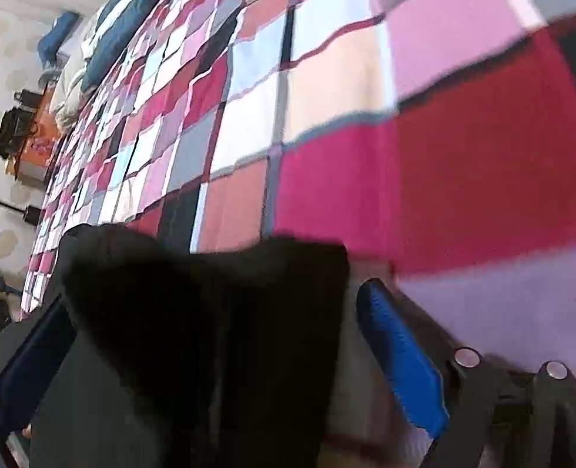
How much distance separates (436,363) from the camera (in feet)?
0.253

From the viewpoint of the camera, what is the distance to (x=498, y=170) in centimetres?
9.8

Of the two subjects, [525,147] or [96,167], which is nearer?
[525,147]

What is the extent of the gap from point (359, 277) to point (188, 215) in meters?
0.148

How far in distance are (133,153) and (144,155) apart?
5.1cm

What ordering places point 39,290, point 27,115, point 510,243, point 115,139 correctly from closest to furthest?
point 510,243 < point 115,139 < point 39,290 < point 27,115

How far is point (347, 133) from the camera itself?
153mm

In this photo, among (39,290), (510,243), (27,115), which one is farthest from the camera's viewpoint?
(27,115)

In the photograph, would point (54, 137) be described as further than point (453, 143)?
Yes

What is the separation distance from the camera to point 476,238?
0.100 m

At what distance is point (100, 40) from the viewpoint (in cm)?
87.4

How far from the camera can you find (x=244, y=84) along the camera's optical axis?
0.240 m

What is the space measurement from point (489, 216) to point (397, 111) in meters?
0.061

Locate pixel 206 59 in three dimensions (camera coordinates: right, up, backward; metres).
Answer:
(-0.076, 0.168, -0.313)

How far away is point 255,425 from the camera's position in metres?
0.109

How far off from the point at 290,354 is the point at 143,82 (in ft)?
1.678

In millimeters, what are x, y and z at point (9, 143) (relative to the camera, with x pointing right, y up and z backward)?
(-1586, 482, -1567)

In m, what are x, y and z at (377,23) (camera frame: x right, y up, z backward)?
(0.049, 0.101, -0.155)

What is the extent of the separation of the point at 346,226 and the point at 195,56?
0.308 metres

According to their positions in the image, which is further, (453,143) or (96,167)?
(96,167)

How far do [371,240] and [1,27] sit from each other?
2.864 meters

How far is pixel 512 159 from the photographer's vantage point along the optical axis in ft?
0.309

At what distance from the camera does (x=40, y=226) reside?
1.092 m
